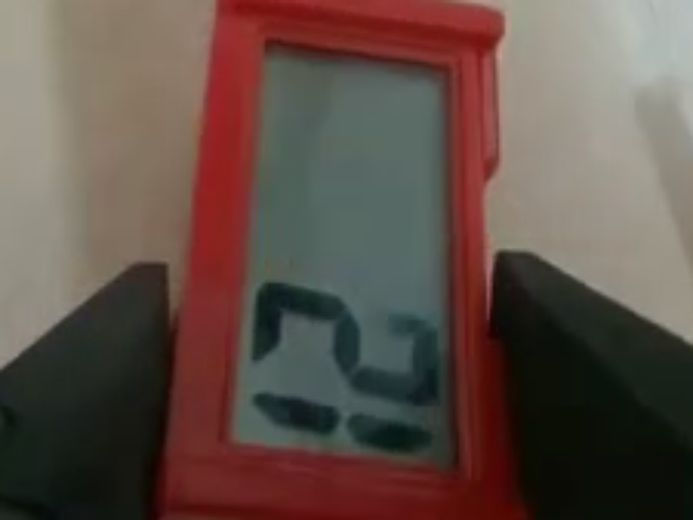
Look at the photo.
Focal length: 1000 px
Question: How wide does the hand have to open to take the grey display at (346,321)? Answer in a sentence.
Answer: In reality, the grey display at (346,321) is 21 mm wide.

